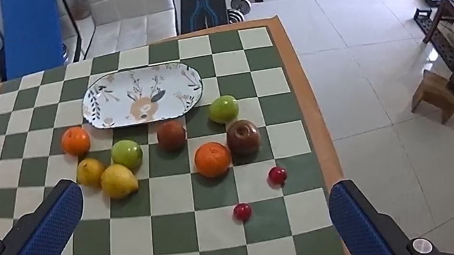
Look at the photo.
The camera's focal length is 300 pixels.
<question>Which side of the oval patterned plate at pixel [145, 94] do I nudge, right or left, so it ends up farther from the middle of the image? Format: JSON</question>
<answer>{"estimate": "right"}</answer>
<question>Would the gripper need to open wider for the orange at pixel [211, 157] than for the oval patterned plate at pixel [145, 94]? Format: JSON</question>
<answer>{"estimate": "no"}</answer>
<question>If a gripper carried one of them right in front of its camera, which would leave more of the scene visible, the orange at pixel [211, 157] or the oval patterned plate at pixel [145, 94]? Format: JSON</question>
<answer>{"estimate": "the orange"}</answer>
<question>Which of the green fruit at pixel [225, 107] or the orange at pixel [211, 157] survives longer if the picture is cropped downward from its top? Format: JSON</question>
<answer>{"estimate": "the orange"}</answer>
